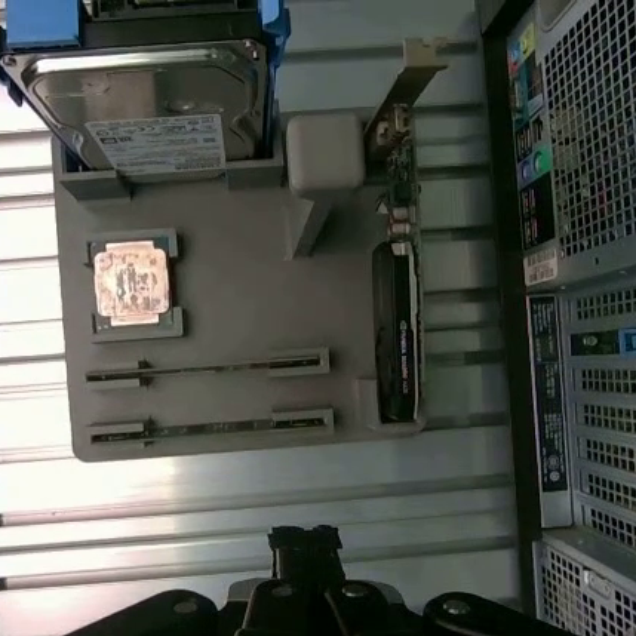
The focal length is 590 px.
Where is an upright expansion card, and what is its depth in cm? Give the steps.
Pixel: (395, 334)
Endpoints: (381, 421), (409, 40)
Span in the image = sqrt((409 - 381)^2 + (421 - 40)^2) = 382 px
True span: about 18.7 cm
Depth = focal length * true span / span in the image = 590 * 18.7 / 382 = 28.9 cm
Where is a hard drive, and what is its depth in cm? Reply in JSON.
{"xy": [150, 98], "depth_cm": 24.6}
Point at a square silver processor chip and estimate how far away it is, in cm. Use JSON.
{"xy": [135, 282], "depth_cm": 34.7}
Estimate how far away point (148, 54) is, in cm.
21.7
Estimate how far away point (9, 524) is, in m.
0.370
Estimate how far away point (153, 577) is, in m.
0.367
